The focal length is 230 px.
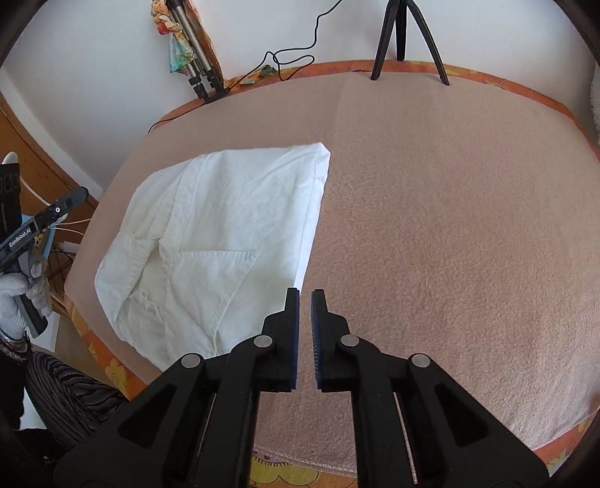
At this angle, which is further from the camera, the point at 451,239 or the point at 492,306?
the point at 451,239

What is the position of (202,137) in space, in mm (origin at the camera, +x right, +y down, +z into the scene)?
(-178, -184, 360)

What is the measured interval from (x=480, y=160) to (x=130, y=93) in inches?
37.12

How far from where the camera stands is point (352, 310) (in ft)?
0.532

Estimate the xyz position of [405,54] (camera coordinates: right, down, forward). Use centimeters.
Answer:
(20.5, -36.5, 31.3)

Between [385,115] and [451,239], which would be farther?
[385,115]

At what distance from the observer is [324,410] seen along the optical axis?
13.3 cm

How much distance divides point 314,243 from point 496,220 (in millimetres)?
173

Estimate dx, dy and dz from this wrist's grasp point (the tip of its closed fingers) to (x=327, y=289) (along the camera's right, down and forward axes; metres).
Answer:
(0.019, 0.002, 0.046)

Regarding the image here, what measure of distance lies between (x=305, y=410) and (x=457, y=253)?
0.548 ft

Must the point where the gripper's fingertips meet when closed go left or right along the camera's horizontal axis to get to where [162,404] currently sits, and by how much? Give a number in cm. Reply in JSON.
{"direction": "left", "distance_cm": 4.4}

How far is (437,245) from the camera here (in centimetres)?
16.4

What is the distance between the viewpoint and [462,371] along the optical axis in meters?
0.114

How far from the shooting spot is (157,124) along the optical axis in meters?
0.577

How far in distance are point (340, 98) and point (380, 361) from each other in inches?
13.41

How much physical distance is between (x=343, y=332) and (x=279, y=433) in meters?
0.123

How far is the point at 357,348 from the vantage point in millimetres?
73

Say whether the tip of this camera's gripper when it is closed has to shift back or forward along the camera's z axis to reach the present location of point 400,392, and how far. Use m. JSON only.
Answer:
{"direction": "back", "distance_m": 0.068}

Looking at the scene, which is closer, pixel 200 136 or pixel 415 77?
pixel 415 77

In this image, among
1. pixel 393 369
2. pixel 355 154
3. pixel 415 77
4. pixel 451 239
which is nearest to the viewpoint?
pixel 393 369

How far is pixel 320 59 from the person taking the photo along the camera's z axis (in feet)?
1.242

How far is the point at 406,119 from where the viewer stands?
0.240m

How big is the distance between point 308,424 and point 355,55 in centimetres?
56.4

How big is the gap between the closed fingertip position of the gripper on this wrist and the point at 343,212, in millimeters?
102

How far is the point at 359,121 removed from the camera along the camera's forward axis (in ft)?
0.843

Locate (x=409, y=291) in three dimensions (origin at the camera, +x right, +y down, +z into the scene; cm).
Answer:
(8.0, 3.8, 15.5)

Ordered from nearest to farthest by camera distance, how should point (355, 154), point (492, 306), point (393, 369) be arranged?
point (393, 369), point (492, 306), point (355, 154)
